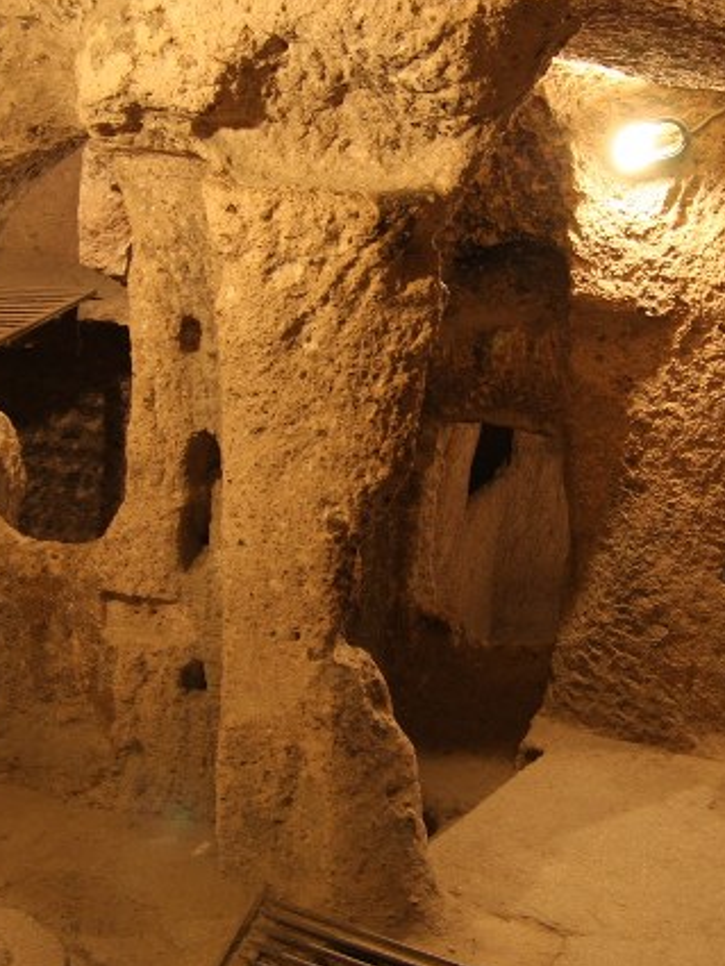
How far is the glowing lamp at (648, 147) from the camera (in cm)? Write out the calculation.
Edges: (609, 149), (687, 144)
Actual size ≈ 26.2 cm
Size in pixels = √((687 − 609)² + (149 − 144)²) = 78 px
Focal length ≈ 1350 px
Depth = focal length × actual size / size in pixels = 1350 × 26.2 / 78 = 453.5 cm
